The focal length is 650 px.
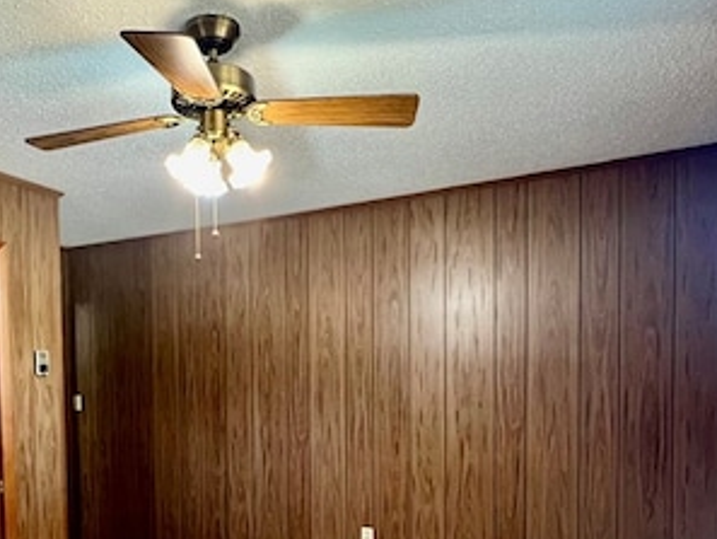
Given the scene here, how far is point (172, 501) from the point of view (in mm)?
4191

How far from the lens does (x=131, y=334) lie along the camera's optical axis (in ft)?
14.5

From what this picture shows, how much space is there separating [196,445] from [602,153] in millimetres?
2829

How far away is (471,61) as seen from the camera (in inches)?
89.5

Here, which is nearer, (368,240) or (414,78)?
(414,78)

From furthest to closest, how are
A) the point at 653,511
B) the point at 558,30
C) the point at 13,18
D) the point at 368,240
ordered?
the point at 368,240 > the point at 653,511 > the point at 558,30 > the point at 13,18

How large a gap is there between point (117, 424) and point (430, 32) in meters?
3.53

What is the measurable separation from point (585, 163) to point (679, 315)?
0.83m

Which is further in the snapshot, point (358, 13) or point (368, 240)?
point (368, 240)

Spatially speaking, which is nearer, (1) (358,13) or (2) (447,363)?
(1) (358,13)

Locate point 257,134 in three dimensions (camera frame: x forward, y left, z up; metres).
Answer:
(2.76, 0.44, 0.53)

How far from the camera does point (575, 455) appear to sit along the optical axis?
11.2ft

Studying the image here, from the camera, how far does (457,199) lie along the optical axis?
12.5ft

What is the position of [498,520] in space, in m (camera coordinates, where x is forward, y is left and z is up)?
(3.48, -0.72, -1.35)

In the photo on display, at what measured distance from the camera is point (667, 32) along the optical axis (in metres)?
2.24

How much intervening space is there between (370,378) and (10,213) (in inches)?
84.7

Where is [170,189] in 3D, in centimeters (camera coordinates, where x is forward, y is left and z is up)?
(347, 102, 41)

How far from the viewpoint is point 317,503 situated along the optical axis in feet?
12.6

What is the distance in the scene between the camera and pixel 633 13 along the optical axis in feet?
6.88

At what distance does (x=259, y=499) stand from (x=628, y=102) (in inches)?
112

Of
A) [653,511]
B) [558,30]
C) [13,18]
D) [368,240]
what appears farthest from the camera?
[368,240]

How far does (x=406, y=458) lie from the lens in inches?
146

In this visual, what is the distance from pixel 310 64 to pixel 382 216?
1.85 meters
